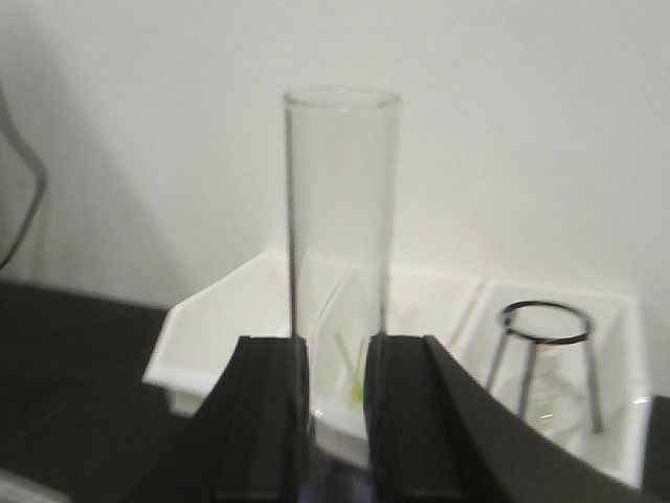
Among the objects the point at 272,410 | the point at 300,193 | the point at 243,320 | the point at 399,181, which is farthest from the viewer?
the point at 243,320

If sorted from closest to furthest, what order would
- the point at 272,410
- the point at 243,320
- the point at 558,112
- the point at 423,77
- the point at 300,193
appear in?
the point at 272,410
the point at 300,193
the point at 558,112
the point at 423,77
the point at 243,320

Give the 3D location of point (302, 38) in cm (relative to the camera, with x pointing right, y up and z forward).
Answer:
(-4.2, 24.4, 64.8)

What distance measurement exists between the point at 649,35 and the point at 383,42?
26.8 centimetres

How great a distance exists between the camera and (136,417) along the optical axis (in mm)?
616

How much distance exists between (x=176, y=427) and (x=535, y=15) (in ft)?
1.93

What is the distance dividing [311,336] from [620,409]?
0.47 meters

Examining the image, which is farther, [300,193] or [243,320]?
[243,320]

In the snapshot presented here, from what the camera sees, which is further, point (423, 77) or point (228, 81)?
point (228, 81)

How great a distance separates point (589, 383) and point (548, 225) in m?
0.17

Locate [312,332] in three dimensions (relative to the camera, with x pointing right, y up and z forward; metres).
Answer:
(-0.005, -0.021, 0.111)

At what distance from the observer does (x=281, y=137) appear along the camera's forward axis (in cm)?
69.6

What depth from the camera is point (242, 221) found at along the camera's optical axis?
761 mm

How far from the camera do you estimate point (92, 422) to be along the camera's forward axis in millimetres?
610

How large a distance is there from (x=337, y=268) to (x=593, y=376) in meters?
0.49

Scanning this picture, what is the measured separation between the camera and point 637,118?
1.719 ft

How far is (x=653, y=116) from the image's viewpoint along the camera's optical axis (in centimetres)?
51.8

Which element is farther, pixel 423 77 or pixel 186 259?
pixel 186 259

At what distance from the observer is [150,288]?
874mm

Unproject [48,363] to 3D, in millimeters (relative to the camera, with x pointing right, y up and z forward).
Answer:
(-409, -183, 748)

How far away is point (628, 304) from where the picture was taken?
0.57 meters

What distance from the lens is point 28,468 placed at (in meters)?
0.54
